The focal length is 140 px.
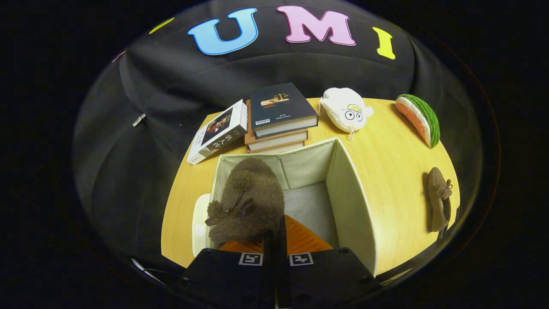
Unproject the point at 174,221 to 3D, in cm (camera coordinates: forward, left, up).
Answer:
(33.4, 35.1, -23.9)

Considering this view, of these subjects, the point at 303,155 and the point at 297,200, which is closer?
the point at 303,155

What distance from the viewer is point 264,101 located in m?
0.414

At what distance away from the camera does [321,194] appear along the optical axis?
310 mm

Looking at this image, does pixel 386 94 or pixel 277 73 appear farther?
pixel 386 94

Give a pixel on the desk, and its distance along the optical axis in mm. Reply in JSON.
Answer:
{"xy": [386, 141], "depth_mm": 379}

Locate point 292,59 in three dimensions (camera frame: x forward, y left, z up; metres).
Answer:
(0.486, -0.066, 0.536)

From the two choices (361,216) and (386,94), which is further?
(386,94)

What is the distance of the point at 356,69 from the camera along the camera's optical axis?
508 mm

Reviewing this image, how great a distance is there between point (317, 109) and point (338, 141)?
39.6 centimetres

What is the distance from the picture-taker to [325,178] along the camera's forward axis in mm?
311

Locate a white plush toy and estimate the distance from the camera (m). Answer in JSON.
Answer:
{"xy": [345, 109], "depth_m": 0.368}

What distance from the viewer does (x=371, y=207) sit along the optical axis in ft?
0.882

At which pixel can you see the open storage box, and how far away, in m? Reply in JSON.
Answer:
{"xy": [351, 201], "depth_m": 0.173}

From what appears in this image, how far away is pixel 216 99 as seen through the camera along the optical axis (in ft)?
2.063

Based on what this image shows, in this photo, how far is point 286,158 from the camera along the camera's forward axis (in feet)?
0.748

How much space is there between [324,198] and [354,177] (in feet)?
0.529

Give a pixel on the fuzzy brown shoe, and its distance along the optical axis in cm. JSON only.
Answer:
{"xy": [246, 199], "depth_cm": 12.7}

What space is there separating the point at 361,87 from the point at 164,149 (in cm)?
134.1

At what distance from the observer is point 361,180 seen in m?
0.318

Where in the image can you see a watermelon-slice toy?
(418,118)

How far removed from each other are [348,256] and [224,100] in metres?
0.795
